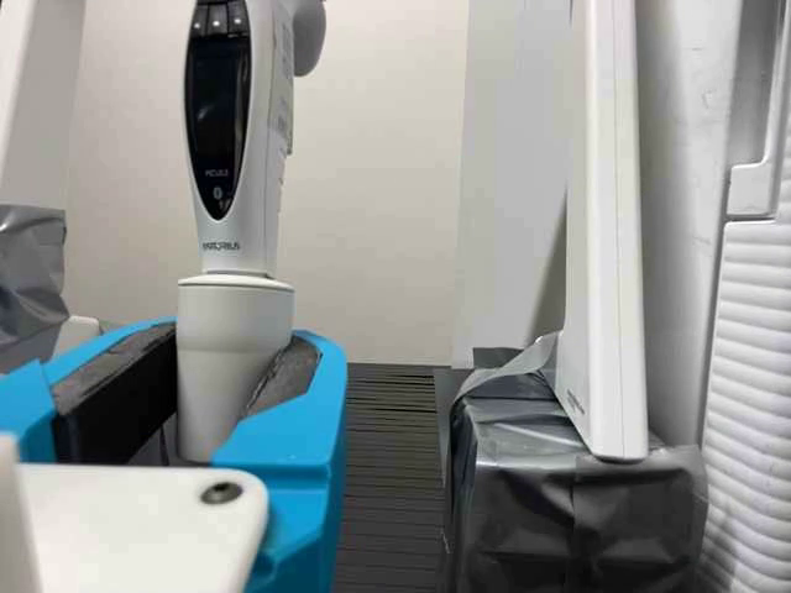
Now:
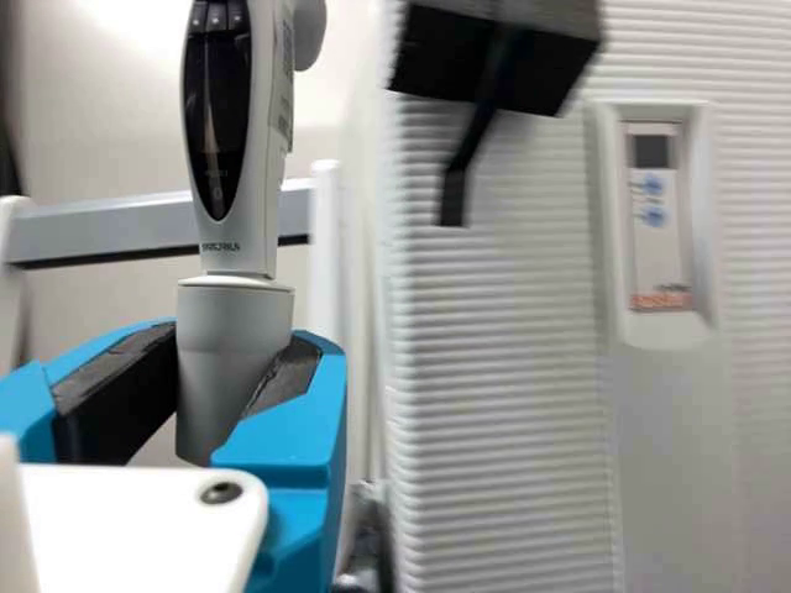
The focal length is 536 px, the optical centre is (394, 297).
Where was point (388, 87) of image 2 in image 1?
out of view
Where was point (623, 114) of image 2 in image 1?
out of view
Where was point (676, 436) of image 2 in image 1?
out of view
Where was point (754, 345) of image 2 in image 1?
out of view
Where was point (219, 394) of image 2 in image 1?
moved
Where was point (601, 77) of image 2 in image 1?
out of view
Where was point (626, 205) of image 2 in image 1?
out of view
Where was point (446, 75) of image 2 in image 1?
out of view
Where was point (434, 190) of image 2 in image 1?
out of view
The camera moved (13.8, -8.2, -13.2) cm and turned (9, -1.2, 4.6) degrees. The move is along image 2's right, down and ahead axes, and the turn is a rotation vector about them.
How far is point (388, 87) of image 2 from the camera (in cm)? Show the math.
In image 1: out of view, so can't triangulate
Depth by eye ≈ 28.4 cm
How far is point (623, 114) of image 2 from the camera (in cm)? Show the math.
In image 1: out of view, so can't triangulate
Depth by eye ≈ 32.1 cm
